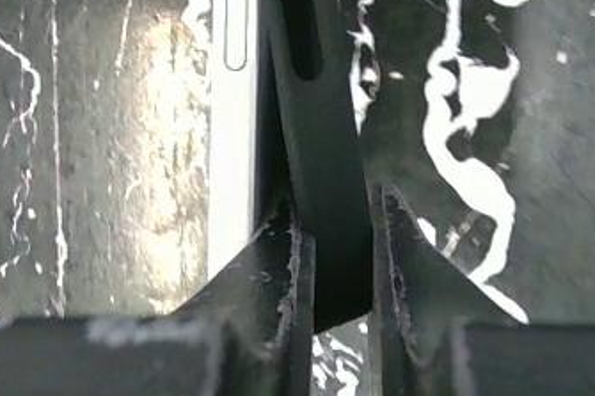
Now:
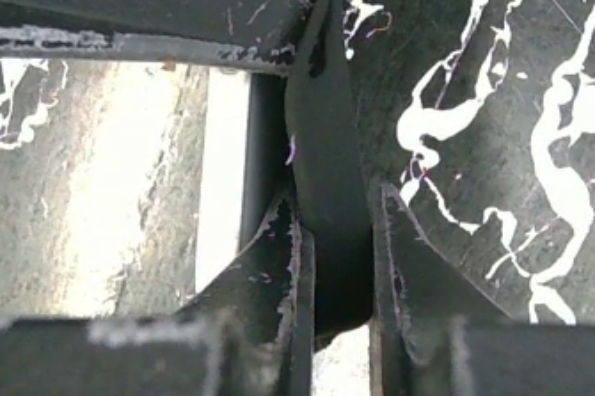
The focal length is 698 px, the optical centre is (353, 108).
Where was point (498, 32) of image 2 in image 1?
[357, 36]
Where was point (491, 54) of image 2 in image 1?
[357, 61]
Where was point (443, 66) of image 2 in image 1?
hidden
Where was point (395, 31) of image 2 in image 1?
hidden
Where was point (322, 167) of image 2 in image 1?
moved
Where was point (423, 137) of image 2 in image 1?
hidden
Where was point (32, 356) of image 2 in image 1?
on the gripper
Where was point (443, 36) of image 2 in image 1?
hidden
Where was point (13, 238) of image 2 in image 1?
out of view
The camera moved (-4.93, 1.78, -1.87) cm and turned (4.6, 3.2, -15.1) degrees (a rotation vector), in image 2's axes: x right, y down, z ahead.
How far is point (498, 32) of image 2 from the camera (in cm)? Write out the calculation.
Match in image 1: (357, 36)
Lens distortion: small
With the camera's turn undone = (357, 36) rotated by (-4.6, -3.2, 15.1) degrees = (330, 90)
Disparity in x = 330 - 498 = -168 px
Pixels from centre = 330 - 353 = -23 px
Depth = (focal length * move right - pixels from centre * move ahead) / disparity = (698 * (-4.93) - (-23) * (-1.87)) / (-168) = (-3441.14 - 43.01) / (-168) = -3484.15 / (-168) = 20.7 cm
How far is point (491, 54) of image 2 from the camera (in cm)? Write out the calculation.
Match in image 1: (357, 61)
Lens distortion: small
With the camera's turn undone = (357, 61) rotated by (-4.6, -3.2, 15.1) degrees = (323, 114)
Disparity in x = 323 - 491 = -168 px
Pixels from centre = 323 - 353 = -30 px
Depth = (focal length * move right - pixels from centre * move ahead) / disparity = (698 * (-4.93) - (-30) * (-1.87)) / (-168) = (-3441.14 - 56.1) / (-168) = -3497.24 / (-168) = 20.8 cm
